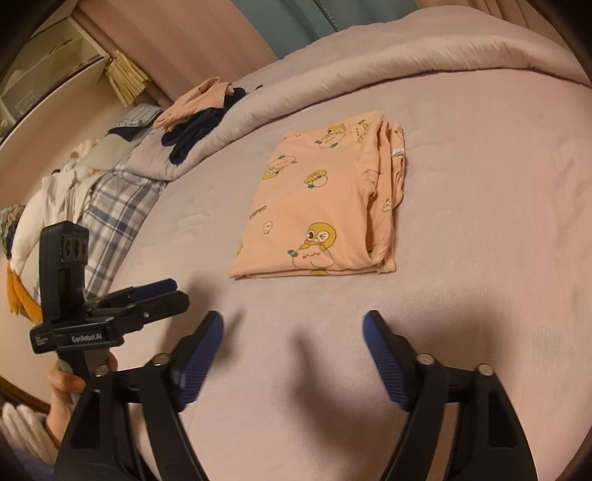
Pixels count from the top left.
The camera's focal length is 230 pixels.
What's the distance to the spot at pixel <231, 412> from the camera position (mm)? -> 158mm
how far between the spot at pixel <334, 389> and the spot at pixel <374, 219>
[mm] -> 131mm
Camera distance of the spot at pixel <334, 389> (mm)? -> 133mm
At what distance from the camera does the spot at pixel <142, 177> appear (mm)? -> 786mm
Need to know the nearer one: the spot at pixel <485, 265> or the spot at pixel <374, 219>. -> the spot at pixel <485, 265>
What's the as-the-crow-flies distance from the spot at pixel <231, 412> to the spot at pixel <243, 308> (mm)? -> 103mm
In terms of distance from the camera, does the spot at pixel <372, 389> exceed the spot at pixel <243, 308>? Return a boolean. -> false
